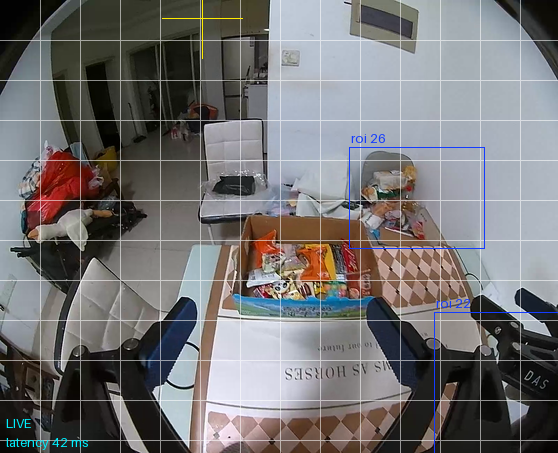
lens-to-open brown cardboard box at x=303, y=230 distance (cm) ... 61.7
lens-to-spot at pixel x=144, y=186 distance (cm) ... 214.6
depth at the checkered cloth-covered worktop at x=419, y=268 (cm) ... 60.3
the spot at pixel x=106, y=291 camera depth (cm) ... 48.2
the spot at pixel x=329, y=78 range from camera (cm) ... 84.0
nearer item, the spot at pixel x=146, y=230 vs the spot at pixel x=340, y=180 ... spot at pixel x=340, y=180
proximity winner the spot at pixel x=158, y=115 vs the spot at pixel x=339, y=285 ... spot at pixel x=339, y=285
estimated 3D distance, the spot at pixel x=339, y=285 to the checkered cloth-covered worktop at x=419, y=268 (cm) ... 32.4
